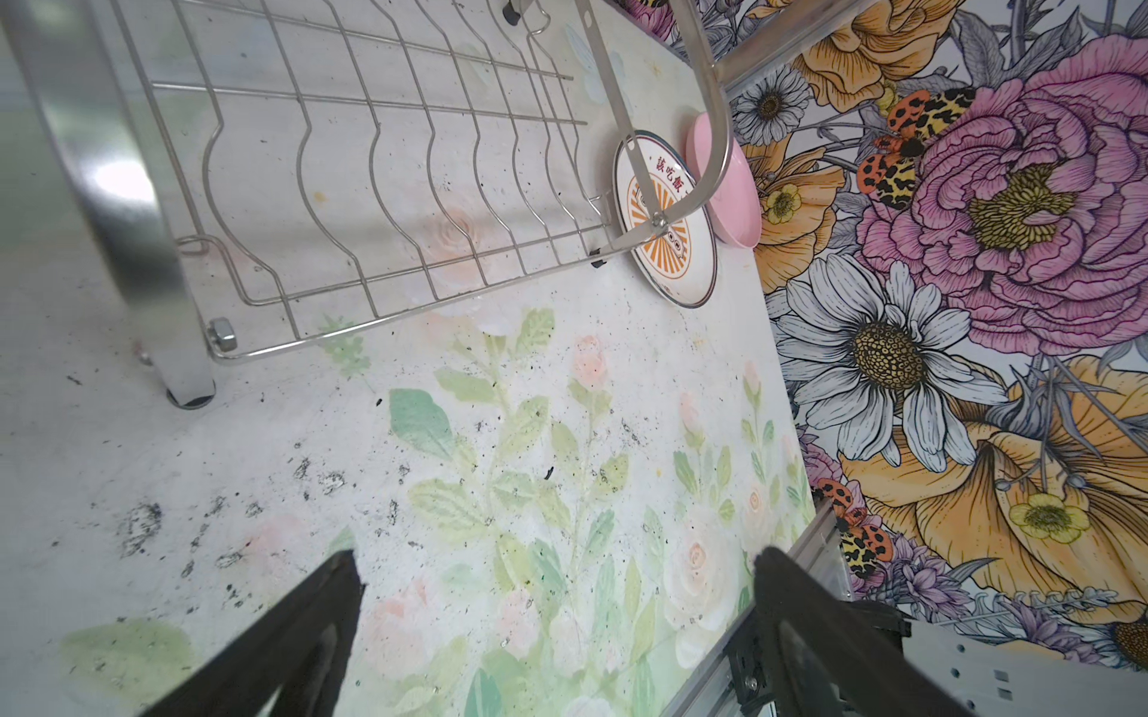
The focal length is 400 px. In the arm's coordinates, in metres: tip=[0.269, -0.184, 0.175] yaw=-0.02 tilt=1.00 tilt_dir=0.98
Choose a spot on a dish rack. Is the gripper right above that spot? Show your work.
Dish rack: at (320, 160)
Spot straight below the gripper: (353, 529)
Gap right in the picture ≈ -0.048 m
Gap up in the picture ≈ 0.191 m
Picture right, in the arm's axes = (cos(yaw), sin(yaw)) = (cos(-0.02), sin(-0.02)) = (1.000, -0.020)
Picture up, in the arm's axes = (-sin(yaw), cos(yaw)) = (0.020, 1.000)
Move = gap right × picture right + gap up × picture up = -0.048 × (1.000, -0.020) + 0.191 × (0.020, 1.000) = (-0.044, 0.192) m
New position = tip + move = (0.269, -0.184) + (-0.044, 0.192) = (0.225, 0.008) m
Length of the move = √((-0.044)² + 0.192²) = 0.197 m
Lined up (within 0.02 m)? 0.197 ≥ 0.02, so no
